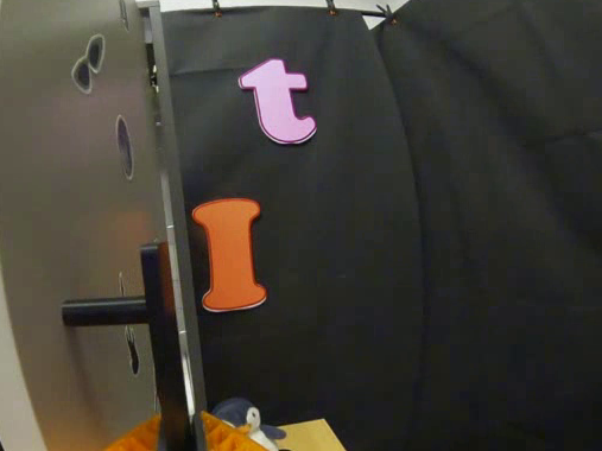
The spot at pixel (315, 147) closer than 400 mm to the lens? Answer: no
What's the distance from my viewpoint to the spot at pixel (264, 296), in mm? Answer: around 854 mm
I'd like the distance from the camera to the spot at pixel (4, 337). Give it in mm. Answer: around 70 mm
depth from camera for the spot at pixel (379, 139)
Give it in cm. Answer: around 92.6 cm
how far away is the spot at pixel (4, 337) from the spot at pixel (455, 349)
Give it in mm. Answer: around 1026 mm
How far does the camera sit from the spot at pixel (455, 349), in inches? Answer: around 36.0 in
